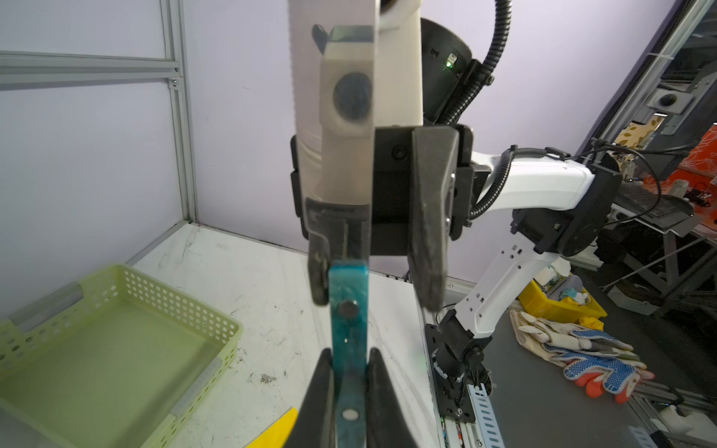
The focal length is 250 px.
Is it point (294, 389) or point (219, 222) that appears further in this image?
point (219, 222)

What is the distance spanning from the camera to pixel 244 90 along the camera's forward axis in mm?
622

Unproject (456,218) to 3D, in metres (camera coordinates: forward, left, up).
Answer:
(0.151, -0.063, 0.001)

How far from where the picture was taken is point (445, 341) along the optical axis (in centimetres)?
51.7

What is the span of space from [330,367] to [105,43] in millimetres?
661

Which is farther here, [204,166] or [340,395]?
[204,166]

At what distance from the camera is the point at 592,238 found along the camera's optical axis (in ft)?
1.14

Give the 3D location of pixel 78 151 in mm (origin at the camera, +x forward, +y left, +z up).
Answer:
(448, 487, 115)

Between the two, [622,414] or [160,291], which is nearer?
[160,291]

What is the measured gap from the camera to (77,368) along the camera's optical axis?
0.40 metres

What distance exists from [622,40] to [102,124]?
41.22 inches

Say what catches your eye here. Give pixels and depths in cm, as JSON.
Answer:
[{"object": "handle", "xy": [347, 295], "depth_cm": 7.2}, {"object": "pale green perforated basket", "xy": [116, 349], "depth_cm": 43.6}]

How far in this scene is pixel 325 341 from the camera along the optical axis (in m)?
0.55

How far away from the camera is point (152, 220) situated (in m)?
0.66

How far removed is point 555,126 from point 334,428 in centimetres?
76.6

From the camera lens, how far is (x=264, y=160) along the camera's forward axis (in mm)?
699

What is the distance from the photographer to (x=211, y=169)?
72.5 centimetres

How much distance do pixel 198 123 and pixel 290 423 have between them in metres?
0.68
